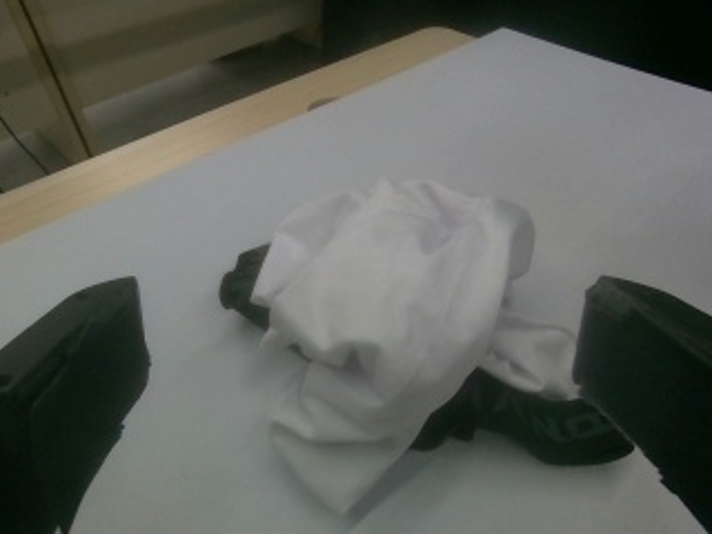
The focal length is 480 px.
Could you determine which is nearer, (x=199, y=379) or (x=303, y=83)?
(x=199, y=379)

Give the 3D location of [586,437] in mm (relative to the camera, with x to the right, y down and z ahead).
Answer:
(97, 73, 215)

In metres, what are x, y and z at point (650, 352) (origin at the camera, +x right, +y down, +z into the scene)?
(0.045, 0.013, 0.078)

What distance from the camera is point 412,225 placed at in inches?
8.10

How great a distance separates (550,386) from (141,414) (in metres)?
0.20

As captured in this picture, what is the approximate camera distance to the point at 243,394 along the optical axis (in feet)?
0.81

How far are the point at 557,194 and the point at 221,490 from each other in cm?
30.2

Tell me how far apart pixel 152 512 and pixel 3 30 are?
4.411 ft

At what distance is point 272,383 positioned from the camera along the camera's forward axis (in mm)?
252

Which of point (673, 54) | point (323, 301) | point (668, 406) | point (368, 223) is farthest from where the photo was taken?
point (673, 54)

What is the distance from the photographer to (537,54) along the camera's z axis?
21.24 inches

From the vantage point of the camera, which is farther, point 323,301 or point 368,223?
point 368,223

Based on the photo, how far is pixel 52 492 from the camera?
6.1 centimetres

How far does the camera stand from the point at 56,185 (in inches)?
15.51

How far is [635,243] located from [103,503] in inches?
13.55

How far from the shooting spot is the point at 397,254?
190 mm

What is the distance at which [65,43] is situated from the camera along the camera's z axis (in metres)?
1.21
